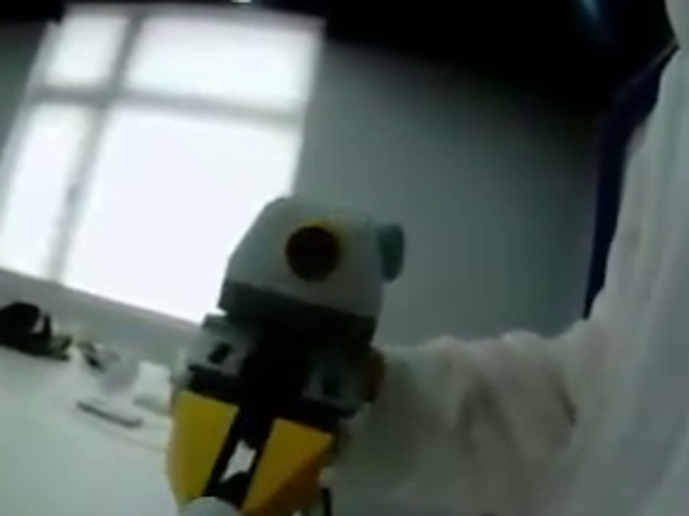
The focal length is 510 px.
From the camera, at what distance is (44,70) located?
245.9 cm

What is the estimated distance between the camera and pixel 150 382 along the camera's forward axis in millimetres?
1504

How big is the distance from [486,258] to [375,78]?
3.461ft

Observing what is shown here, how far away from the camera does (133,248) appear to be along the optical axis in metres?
2.375

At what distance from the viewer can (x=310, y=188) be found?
7.979ft

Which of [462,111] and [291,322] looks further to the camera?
[462,111]

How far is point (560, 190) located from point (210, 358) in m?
2.689

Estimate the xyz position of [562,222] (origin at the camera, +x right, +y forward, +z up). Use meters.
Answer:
(1.179, 2.529, 0.208)

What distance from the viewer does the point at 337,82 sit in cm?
252.7

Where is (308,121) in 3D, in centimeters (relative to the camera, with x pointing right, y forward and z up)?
(-15.6, 247.8, 68.2)

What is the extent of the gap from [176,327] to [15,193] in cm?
121.4

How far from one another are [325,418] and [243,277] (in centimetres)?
8.0

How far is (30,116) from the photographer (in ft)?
7.920

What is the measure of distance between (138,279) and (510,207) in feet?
6.302

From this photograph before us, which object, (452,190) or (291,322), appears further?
(452,190)

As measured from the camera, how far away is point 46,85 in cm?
244.9

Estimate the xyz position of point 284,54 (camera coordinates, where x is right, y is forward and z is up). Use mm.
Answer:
(-268, 2571, 1097)

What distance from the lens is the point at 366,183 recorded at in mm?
2462

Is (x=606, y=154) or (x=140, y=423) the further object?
(x=606, y=154)

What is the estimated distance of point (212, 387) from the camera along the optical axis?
18.9 cm

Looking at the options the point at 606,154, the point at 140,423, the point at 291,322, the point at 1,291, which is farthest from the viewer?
the point at 606,154

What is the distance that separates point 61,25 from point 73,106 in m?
0.617

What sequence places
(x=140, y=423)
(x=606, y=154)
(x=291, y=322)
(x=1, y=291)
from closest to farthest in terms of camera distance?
(x=291, y=322) < (x=140, y=423) < (x=1, y=291) < (x=606, y=154)
